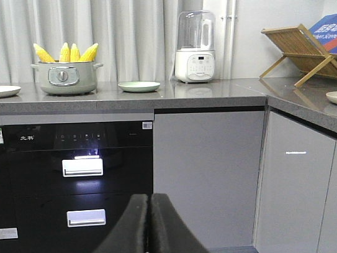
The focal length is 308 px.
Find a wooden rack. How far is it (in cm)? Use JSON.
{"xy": [303, 53], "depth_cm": 151.2}
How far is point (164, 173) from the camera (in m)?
1.30
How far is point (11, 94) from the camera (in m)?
1.26
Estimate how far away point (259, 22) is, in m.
1.74
